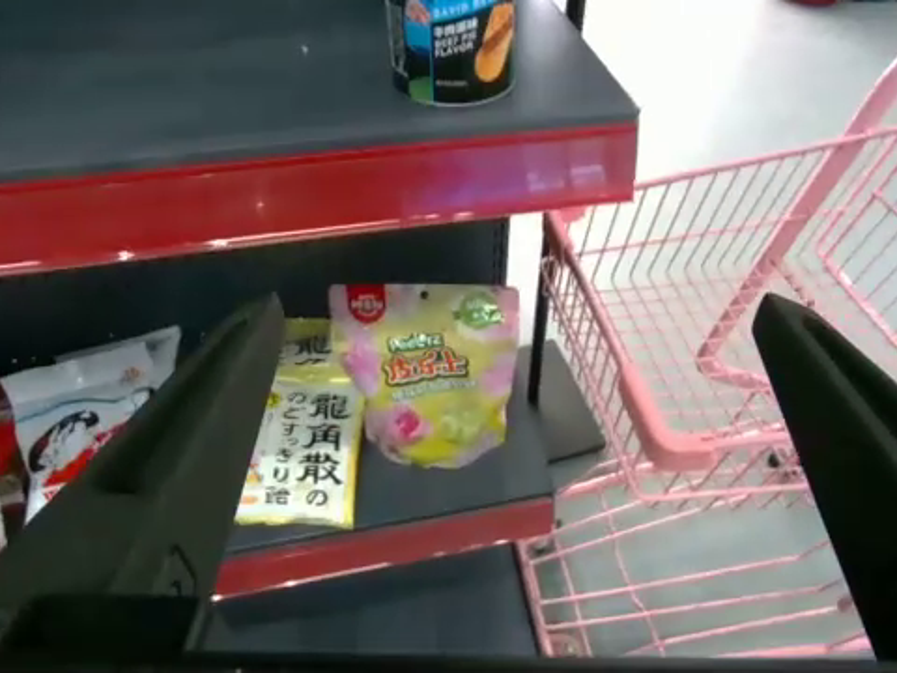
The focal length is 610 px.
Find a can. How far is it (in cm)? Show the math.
Position in the image: (453, 36)
Endpoints: (391, 52), (511, 52)
Size in the image = 511 - 391 = 120 px
Actual size ≈ 5.9 cm
Distance = focal length * actual size / size in the image = 610 * 5.9 / 120 = 30.0 cm
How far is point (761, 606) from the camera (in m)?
1.044
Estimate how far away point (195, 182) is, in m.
0.276
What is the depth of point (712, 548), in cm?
113.2
